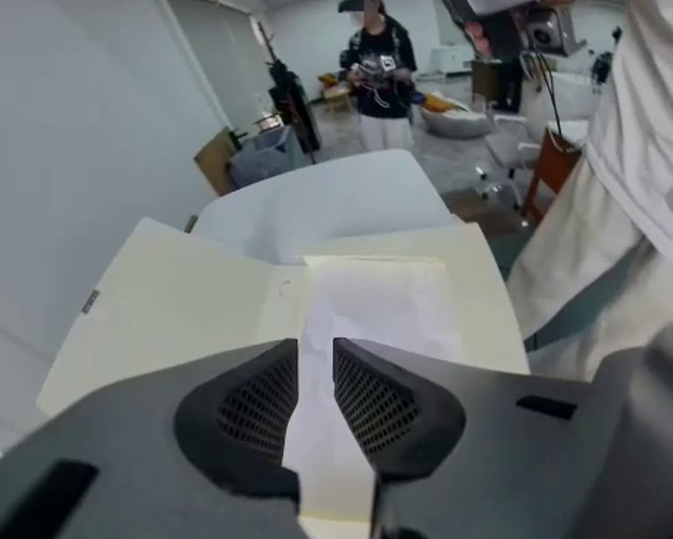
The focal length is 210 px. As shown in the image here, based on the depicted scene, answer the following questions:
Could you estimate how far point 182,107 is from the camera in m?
0.946

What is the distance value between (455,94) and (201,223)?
4904 millimetres

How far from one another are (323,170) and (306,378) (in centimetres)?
44.5

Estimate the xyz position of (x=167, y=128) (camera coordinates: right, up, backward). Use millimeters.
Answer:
(-983, 802, -856)

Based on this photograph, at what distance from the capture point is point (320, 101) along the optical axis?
4.200m

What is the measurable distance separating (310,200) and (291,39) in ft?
17.681

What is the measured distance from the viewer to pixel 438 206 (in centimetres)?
34.2

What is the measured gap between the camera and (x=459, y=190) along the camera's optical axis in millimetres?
1674

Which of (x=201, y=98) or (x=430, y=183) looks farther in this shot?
(x=201, y=98)

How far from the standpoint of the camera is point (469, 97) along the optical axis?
291.5 cm

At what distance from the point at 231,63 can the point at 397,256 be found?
3.123m

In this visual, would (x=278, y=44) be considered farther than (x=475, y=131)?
Yes

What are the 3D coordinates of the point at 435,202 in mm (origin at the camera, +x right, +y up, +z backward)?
(176, 113, -349)

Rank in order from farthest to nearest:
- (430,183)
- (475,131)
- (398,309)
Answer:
(475,131)
(430,183)
(398,309)

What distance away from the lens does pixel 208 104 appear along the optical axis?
4.001 feet

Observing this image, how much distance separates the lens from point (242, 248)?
406 millimetres

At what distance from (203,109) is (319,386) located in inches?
74.51

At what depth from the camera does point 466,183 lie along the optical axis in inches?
68.09

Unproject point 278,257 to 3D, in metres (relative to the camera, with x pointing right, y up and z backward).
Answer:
(-0.102, 0.020, -0.369)

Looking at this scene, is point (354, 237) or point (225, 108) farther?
point (225, 108)

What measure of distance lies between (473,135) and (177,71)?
297.8cm

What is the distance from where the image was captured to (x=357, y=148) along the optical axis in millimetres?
2542

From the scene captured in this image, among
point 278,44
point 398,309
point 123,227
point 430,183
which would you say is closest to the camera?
point 398,309
